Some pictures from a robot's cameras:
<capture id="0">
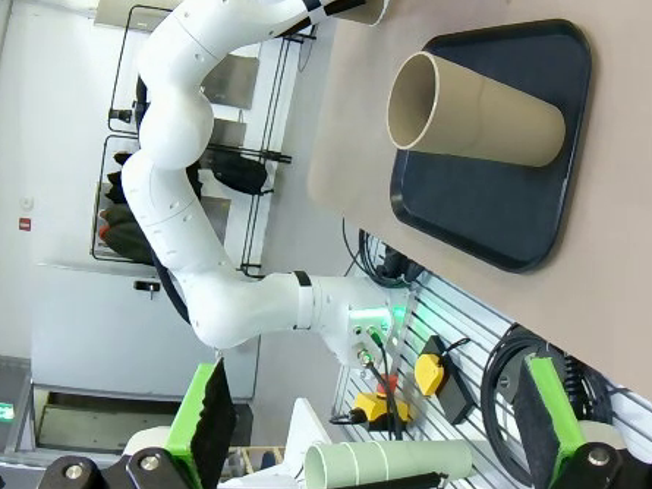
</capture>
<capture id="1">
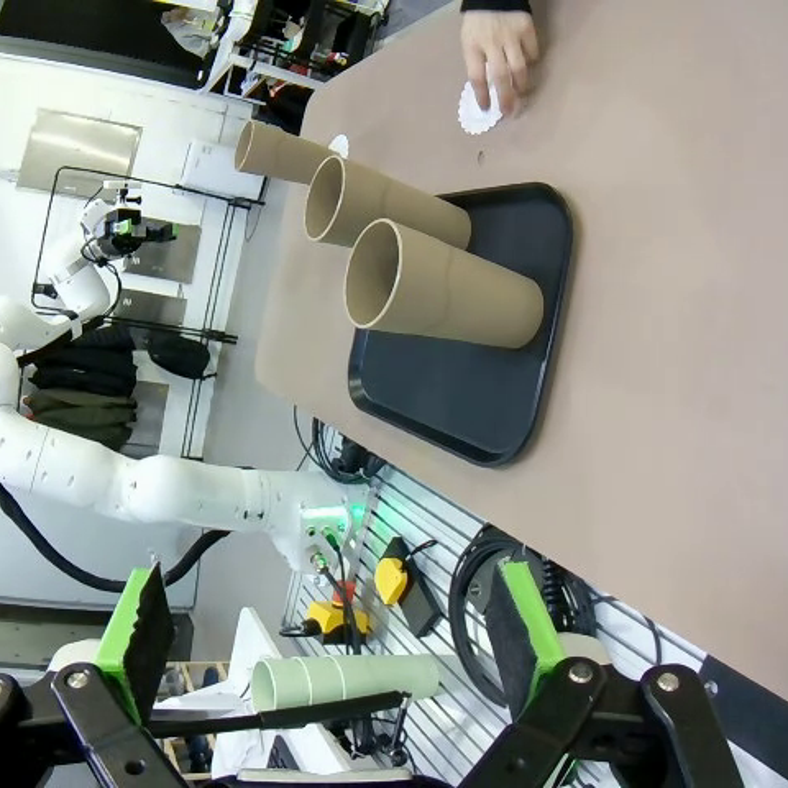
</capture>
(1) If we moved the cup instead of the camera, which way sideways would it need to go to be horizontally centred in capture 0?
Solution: Left.
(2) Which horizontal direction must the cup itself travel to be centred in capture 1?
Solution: Right.
